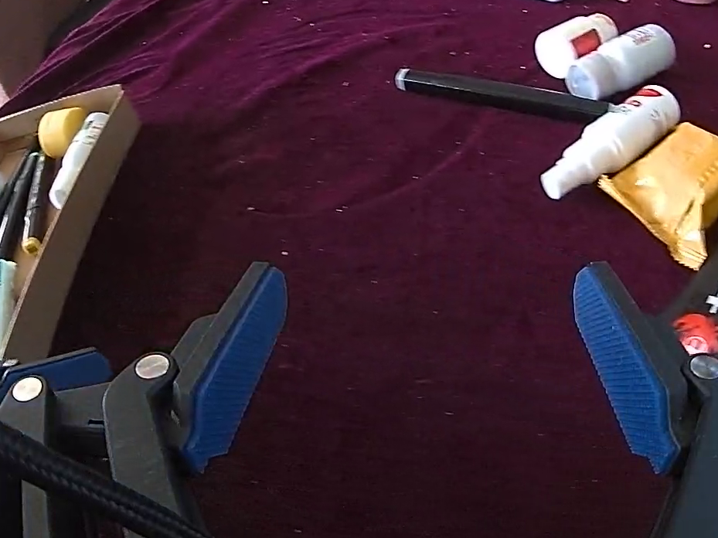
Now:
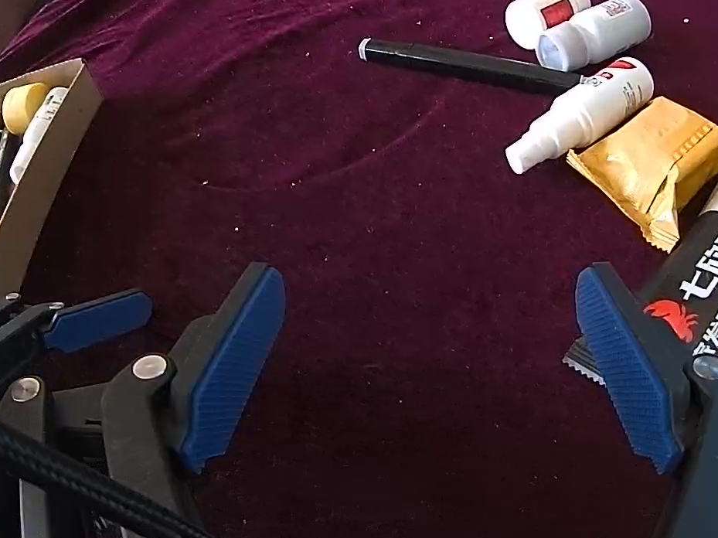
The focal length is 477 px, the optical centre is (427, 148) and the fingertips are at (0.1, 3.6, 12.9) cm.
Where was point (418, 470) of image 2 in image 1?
[467, 478]
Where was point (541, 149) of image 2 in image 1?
[576, 175]
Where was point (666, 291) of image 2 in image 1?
[694, 306]
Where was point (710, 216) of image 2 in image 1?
out of view
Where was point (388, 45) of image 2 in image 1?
[425, 76]
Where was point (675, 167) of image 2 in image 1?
[701, 189]
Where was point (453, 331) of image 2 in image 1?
[498, 348]
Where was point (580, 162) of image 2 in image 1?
[612, 187]
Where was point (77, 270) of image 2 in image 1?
[124, 295]
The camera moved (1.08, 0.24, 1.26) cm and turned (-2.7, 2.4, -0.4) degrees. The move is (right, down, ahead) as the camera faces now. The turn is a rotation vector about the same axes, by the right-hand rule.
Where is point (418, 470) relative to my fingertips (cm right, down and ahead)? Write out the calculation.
In image 1: (467, 478)
Lens distortion: too large to triangulate
Depth by eye ≈ 14.1 cm
Right of the camera ≈ -0.3 cm
Down from the camera ≈ 11.4 cm
Offset = (right, down, depth) - fingertips = (-0.3, 11.4, 14.1) - (0.1, 3.6, 12.9) = (-0.4, 7.8, 1.2) cm
Would closing now pinch that exact spot? no
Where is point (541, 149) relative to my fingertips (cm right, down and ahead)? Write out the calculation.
In image 1: (576, 175)
Lens distortion: too large to triangulate
Depth by eye ≈ 22.1 cm
Right of the camera = (x - centre x) × depth / focal length = (541 - 427) × 22.1 / 477 = 5.3 cm
Down from the camera = (y - centre y) × depth / focal length = (149 - 148) × 22.1 / 477 = 0.0 cm
Offset = (right, down, depth) - fingertips = (5.3, 0.0, 22.1) - (0.1, 3.6, 12.9) = (5.2, -3.6, 9.2) cm
Would closing now pinch that exact spot? no
